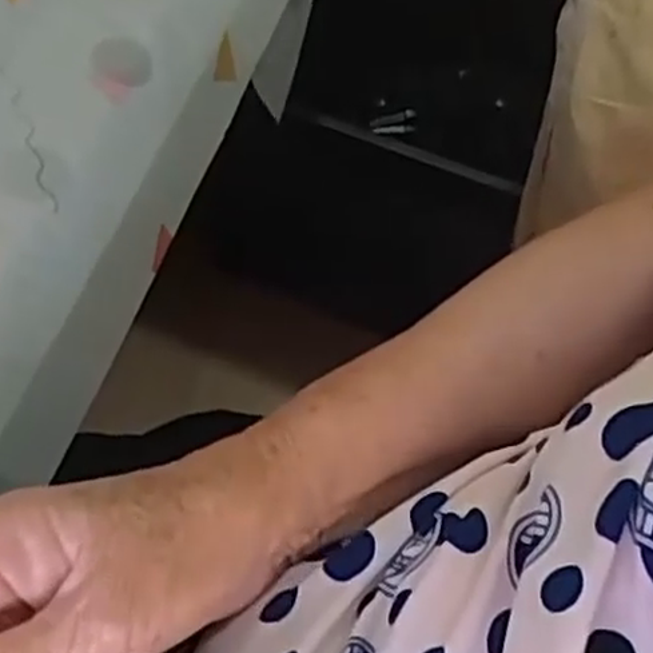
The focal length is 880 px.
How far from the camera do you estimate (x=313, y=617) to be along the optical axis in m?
0.279

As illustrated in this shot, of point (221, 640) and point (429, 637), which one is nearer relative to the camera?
point (429, 637)

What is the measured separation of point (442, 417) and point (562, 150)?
40.6 centimetres

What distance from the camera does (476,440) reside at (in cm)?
32.5

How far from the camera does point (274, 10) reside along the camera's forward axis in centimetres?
56.6

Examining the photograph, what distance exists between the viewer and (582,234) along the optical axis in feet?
1.175

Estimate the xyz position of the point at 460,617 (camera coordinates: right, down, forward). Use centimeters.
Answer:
(3.5, 7.6, 24.6)

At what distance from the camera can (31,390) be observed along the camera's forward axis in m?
0.357

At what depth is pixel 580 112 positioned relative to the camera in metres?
0.638

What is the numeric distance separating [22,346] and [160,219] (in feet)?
0.324

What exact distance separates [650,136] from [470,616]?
0.469 metres

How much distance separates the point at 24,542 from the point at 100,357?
0.139 m

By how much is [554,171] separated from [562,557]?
49.5 centimetres

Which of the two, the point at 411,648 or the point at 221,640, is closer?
the point at 411,648

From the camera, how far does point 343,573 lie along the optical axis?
287 millimetres

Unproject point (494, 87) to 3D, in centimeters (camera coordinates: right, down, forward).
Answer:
(21.2, -30.2, 109.1)

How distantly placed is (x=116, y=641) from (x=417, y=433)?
119 mm

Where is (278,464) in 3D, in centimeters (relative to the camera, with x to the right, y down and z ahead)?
(-1.5, 4.2, 28.3)

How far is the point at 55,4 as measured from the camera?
44.4cm

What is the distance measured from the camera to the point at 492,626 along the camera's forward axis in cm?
24.1
